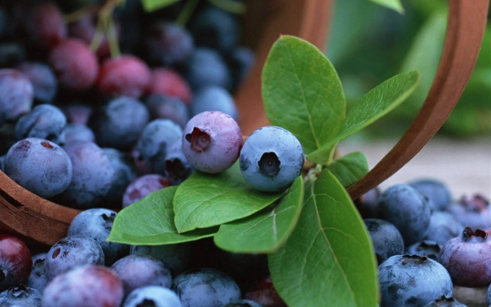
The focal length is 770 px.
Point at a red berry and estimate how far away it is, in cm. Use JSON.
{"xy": [124, 76], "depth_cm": 24.2}
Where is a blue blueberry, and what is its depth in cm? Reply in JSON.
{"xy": [39, 166], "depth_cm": 17.8}
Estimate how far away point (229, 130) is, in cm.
17.2
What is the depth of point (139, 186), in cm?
19.0
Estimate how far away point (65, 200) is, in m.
0.190
